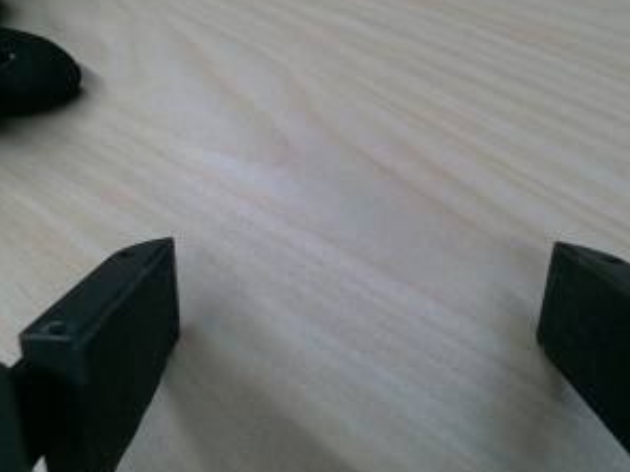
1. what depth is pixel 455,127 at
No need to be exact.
Approximately 13 centimeters
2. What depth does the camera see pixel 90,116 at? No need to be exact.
Approximately 13 centimeters
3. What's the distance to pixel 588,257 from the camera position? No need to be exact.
Approximately 8 centimeters
